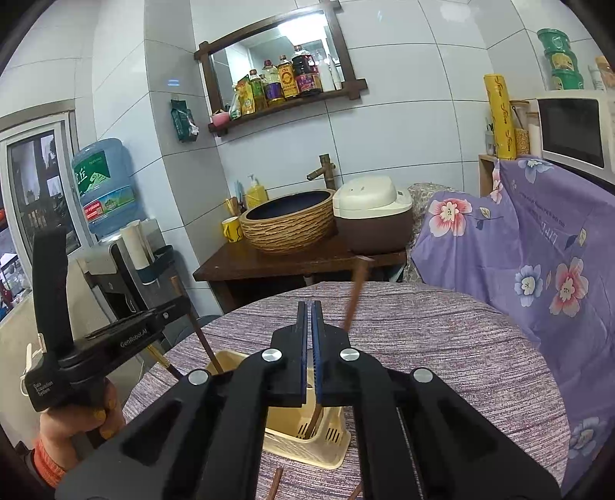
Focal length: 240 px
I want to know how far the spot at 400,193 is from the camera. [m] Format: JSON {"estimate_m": 0.673}
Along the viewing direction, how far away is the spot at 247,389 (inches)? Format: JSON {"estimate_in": 2.5}
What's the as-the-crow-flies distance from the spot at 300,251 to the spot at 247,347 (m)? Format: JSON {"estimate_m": 0.422}
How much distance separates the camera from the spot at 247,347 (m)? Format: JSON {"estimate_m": 0.440}
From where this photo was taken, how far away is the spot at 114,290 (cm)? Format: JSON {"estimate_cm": 74.3}
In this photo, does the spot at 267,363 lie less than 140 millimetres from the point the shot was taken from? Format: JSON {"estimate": true}
